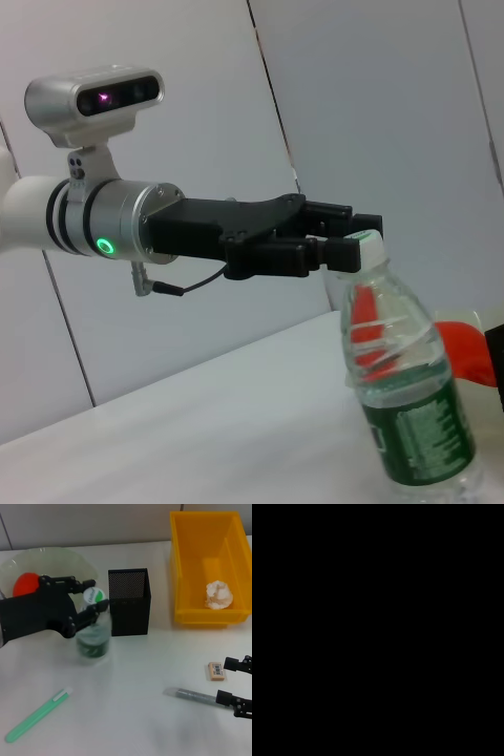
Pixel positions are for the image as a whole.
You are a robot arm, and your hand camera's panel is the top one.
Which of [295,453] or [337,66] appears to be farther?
[337,66]

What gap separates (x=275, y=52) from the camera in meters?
0.988

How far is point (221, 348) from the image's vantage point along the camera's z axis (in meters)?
0.997

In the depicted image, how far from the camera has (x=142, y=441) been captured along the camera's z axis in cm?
71.4

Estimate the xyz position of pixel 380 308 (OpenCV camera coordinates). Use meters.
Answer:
(0.076, 0.033, 0.372)

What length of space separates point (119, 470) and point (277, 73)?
63.3 cm

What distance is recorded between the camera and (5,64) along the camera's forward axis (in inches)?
34.28

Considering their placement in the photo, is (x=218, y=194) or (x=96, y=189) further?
(x=218, y=194)

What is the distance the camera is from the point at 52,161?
895mm

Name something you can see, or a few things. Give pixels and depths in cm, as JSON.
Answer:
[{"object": "bottle", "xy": [410, 399], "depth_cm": 36.7}]

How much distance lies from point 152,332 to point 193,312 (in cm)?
6.8

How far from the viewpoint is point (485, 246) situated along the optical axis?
733 mm

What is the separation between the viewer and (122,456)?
2.252 ft

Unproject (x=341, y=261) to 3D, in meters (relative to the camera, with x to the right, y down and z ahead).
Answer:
(0.051, 0.006, 0.360)

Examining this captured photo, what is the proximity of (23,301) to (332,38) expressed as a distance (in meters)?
0.549

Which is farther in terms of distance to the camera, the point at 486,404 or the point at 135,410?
the point at 135,410

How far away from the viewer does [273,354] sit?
0.912m

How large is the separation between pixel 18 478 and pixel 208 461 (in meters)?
0.243
